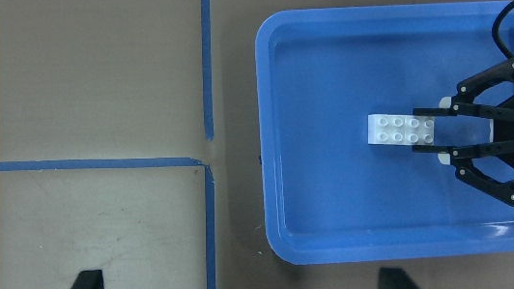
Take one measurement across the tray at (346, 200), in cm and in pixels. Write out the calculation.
True size ≈ 26.3 cm
Edge pixels: (379, 7), (390, 258)
Apparent size = √((390 - 379)² + (258 - 7)²) = 251 px
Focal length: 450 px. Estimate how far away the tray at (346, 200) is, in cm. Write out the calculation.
Distance from the camera = focal length × true size / apparent size = 450 × 26.3 / 251 = 47.2 cm
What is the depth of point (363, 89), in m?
0.50
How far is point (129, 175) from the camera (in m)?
0.49
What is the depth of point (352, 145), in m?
0.50
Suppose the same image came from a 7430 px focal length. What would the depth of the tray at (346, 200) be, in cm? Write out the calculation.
Distance from the camera = focal length × true size / apparent size = 7430 × 26.3 / 251 = 778.5 cm
